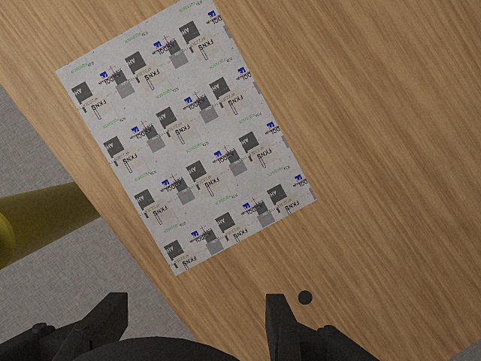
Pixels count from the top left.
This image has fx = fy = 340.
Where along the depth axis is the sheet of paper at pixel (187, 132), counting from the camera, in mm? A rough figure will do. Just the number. 429
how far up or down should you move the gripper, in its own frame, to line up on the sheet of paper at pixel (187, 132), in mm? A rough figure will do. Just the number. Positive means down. -90
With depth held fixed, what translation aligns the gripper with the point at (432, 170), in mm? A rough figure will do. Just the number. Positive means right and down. [272, -42]
